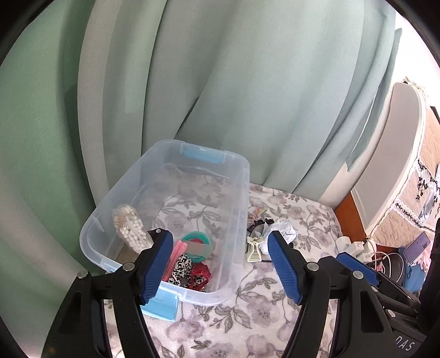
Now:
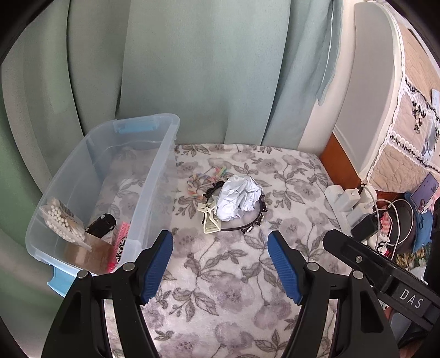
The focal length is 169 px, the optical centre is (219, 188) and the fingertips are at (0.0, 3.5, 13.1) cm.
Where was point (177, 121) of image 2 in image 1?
[247, 164]
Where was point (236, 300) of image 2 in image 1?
[266, 317]
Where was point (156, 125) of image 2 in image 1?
[223, 161]
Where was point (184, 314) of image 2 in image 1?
[223, 326]
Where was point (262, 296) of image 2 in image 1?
[284, 316]
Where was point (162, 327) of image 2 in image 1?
[201, 337]
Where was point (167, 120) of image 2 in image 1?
[237, 160]
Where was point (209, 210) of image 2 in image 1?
[257, 244]
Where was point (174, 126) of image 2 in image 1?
[245, 169]
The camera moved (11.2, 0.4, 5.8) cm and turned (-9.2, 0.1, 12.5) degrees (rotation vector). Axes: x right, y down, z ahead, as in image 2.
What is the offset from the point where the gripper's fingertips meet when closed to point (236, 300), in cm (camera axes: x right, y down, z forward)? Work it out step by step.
In image 1: (266, 317)
Lens distortion: too large to triangulate
Estimated depth ≈ 22.9 cm
Right of the camera ≈ 2.7 cm
Down from the camera ≈ 18.1 cm
From the fingertips = (right, down, depth) − fingertips = (2.7, 18.1, 22.9) − (0.0, 3.5, 13.1) = (2.7, 14.6, 9.8) cm
Between the fingers? no
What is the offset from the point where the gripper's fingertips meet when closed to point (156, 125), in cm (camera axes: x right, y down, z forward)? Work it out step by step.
In image 1: (223, 161)
Lens distortion: too large to triangulate
Estimated depth ≈ 30.0 cm
Right of the camera ≈ -12.6 cm
Down from the camera ≈ -12.4 cm
From the fingertips = (right, down, depth) − fingertips = (-12.6, -12.4, 30.0) − (0.0, 3.5, 13.1) = (-12.6, -15.9, 16.9) cm
Between the fingers? no
